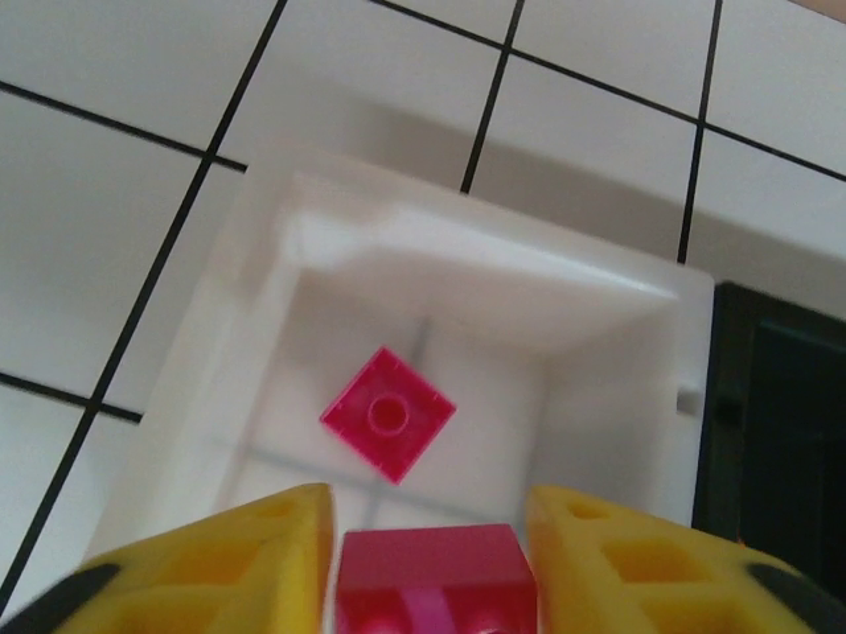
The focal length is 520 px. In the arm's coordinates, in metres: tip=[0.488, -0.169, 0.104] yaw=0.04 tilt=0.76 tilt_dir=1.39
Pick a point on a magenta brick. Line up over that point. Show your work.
Magenta brick: at (430, 575)
Spot straight below the gripper: (371, 490)
Error right in the image ≈ 0.000 m
Error up in the image ≈ -0.010 m
Image right, in the arm's axes = (cos(yaw), sin(yaw)) = (cos(0.04), sin(0.04)) = (0.999, 0.040)
Image up, in the arm's axes = (-sin(yaw), cos(yaw)) = (-0.040, 0.999)
Move = error right · image right + error up · image up = 0.000 · (0.999, 0.040) + (-0.010) · (-0.040, 0.999) = (0.000, -0.010) m
Goal = tip + move = (0.488, -0.169) + (0.000, -0.010) = (0.488, -0.179) m
Length of the move = √(0.000² + (-0.010)²) = 0.010 m
Already lined up (within 0.02 m)? 0.010 < 0.02, so yes
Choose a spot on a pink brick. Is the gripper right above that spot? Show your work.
Pink brick: at (387, 412)
Spot straight below the gripper: (371, 490)
Error right in the image ≈ 0.002 m
Error up in the image ≈ 0.025 m
Image right, in the arm's axes = (cos(yaw), sin(yaw)) = (cos(0.04), sin(0.04)) = (0.999, 0.040)
Image up, in the arm's axes = (-sin(yaw), cos(yaw)) = (-0.040, 0.999)
Move = error right · image right + error up · image up = 0.002 · (0.999, 0.040) + 0.025 · (-0.040, 0.999) = (0.001, 0.025) m
Goal = tip + move = (0.488, -0.169) + (0.001, 0.025) = (0.489, -0.144) m
Length of the move = √(0.001² + 0.025²) = 0.025 m
Lined up (within 0.02 m)? 0.025 ≥ 0.02, so no
